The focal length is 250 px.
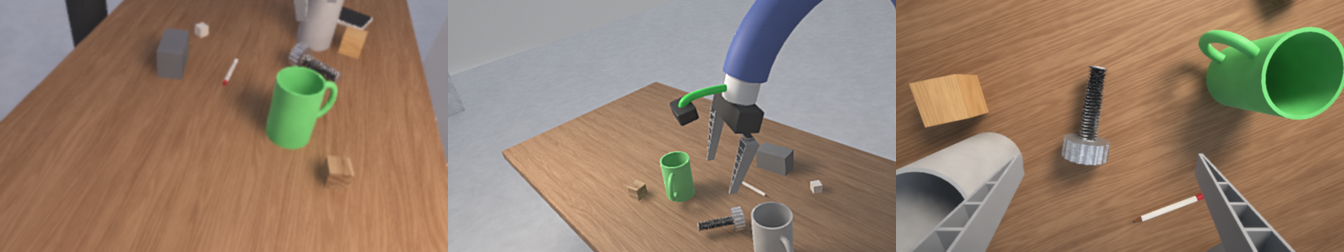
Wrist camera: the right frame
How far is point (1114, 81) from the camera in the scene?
0.268 m

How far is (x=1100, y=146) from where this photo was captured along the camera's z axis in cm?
23.7

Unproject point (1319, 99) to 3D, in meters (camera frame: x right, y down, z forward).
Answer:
(0.160, -0.022, 0.199)

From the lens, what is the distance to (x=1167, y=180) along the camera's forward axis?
0.294 m

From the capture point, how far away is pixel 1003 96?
10.32 inches

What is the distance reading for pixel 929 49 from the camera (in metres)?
0.248

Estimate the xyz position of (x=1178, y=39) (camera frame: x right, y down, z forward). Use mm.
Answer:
(63, -93, 266)

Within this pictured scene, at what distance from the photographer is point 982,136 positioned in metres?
0.250

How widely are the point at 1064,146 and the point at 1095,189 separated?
76 millimetres

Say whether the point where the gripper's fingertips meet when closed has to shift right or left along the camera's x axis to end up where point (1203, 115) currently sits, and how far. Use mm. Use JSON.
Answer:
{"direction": "right", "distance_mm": 102}

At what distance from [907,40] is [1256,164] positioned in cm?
40.2

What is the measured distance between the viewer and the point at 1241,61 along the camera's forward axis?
21.0 cm

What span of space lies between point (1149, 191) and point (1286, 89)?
0.178 m

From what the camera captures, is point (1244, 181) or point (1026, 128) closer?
point (1026, 128)

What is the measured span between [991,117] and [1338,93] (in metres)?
0.314

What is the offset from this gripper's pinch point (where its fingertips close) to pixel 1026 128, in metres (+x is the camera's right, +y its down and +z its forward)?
(-0.095, -0.021, 0.116)

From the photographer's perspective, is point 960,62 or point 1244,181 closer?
point 960,62

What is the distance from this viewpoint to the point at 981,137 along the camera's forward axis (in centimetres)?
24.4

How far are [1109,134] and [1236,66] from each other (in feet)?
0.468

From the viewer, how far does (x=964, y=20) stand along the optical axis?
246 mm

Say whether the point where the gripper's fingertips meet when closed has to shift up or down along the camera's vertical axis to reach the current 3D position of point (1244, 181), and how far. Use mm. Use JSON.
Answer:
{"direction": "down", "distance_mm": 44}

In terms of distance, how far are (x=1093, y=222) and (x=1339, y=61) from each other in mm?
279

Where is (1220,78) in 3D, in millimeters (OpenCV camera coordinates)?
(99, -47, 243)

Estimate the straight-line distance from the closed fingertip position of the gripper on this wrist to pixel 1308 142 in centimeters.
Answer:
27.6
